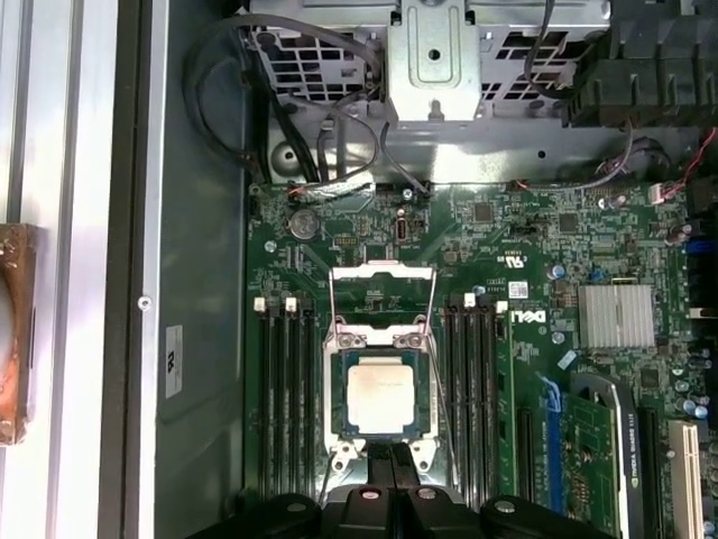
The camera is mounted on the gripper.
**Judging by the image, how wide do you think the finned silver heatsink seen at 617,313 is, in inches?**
1.8

